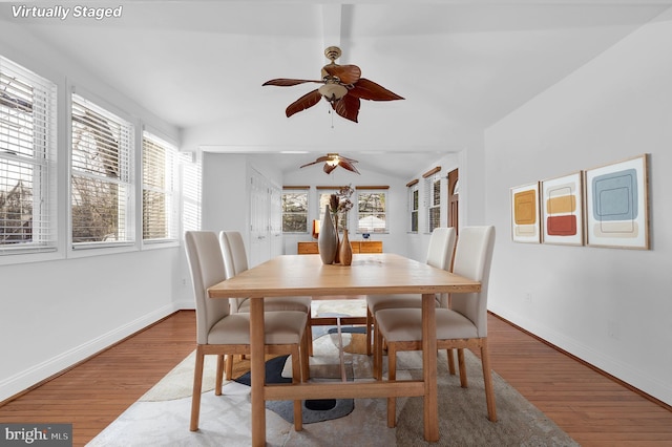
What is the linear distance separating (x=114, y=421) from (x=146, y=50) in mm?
2663

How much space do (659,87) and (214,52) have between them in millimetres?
3263

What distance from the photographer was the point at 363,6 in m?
2.34

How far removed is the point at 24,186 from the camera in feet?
7.38

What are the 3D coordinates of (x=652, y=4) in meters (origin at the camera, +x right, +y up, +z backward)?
(1.96, 1.35, -2.02)

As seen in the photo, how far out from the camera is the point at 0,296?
2025 mm

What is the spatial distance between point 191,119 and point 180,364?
292 centimetres

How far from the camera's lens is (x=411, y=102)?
13.0 ft

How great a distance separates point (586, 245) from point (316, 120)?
3175 millimetres

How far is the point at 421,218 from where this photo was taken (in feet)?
22.9

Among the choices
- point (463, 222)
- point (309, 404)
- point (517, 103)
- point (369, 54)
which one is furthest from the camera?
point (463, 222)

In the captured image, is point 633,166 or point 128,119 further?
point 128,119

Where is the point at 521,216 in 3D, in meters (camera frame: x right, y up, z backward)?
(2.00, 0.07, -3.51)

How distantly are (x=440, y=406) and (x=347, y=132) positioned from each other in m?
3.30

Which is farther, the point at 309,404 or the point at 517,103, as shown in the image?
the point at 517,103

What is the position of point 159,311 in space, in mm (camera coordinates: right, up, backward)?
(-2055, -1018, -3783)

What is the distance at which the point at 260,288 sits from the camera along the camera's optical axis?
1.38 m

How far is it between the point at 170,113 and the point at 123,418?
127 inches

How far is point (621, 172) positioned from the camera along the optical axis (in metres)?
2.33

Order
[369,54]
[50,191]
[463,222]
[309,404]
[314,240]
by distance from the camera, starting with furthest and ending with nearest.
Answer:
[314,240] > [463,222] > [369,54] > [50,191] > [309,404]

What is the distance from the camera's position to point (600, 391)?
214 centimetres

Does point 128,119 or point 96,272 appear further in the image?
point 128,119

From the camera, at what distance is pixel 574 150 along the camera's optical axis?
2.80 m
